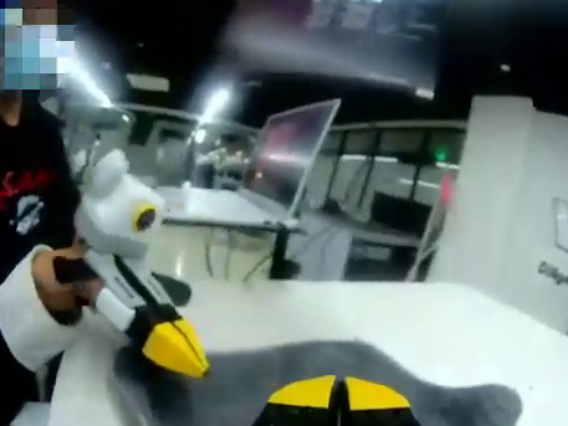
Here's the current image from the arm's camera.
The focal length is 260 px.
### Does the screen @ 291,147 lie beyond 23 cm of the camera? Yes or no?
Yes.

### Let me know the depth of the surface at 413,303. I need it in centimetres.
54.3 cm.

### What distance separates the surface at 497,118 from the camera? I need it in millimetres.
The depth is 1914 mm.

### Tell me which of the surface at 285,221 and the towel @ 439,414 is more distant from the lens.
The surface at 285,221 is farther.

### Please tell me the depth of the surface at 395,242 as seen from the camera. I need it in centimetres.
Approximately 226.2 cm.

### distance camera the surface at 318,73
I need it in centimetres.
Around 49.8 cm.

